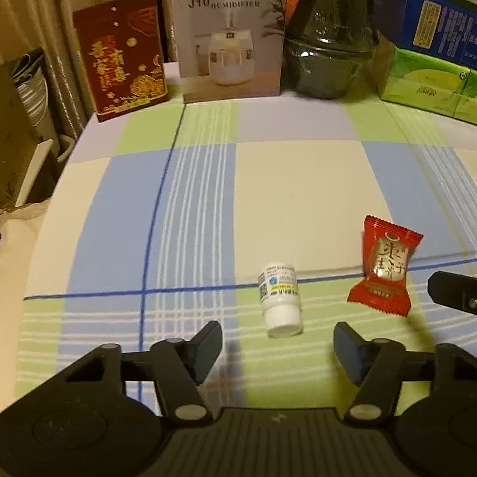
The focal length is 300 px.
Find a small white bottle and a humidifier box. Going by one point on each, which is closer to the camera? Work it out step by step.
Small white bottle: at (280, 300), depth ≈ 18.9 cm
Humidifier box: at (228, 48), depth ≈ 29.1 cm
Comparison: 18.9 < 29.1
Closer to the camera: small white bottle
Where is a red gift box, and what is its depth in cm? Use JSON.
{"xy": [124, 55], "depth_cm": 25.9}
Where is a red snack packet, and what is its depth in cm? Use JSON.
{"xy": [386, 265], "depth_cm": 20.8}
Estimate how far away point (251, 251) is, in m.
0.233
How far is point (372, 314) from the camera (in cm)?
21.1
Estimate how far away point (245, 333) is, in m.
0.198
